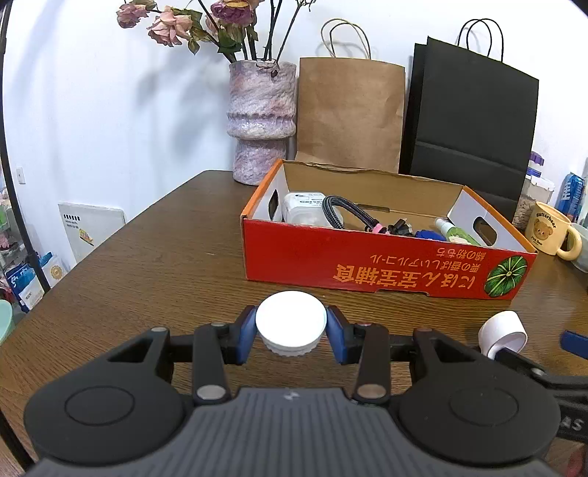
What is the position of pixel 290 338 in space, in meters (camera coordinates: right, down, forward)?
(-0.001, 0.047, 0.132)

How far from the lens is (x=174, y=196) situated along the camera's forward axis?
1.525 feet

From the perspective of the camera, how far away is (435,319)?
23.6 cm

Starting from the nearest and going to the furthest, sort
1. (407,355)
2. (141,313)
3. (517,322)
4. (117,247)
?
(407,355) < (517,322) < (141,313) < (117,247)

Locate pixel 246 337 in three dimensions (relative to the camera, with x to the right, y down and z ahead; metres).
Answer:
(-0.020, 0.040, 0.112)

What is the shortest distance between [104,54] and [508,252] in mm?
998

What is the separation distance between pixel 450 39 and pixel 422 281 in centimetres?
52.4

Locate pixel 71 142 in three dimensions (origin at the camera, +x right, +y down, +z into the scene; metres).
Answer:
(-0.770, -0.357, 0.672)

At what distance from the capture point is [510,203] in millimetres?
417

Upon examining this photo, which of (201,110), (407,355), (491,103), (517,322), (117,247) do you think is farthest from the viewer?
(201,110)

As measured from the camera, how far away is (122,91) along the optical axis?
0.566 m

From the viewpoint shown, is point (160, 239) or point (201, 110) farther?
point (201, 110)

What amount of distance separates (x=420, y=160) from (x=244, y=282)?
1.208ft

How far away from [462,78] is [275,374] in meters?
0.519

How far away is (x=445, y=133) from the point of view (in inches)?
15.70

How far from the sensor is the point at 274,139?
469mm

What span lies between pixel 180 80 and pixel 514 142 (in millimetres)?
742

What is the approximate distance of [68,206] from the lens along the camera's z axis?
31.61 inches

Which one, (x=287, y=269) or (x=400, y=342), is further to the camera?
(x=287, y=269)

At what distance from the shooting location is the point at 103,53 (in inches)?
19.79

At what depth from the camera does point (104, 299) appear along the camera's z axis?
0.231m

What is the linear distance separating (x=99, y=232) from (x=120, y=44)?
0.656 metres

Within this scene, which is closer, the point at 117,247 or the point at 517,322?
the point at 517,322
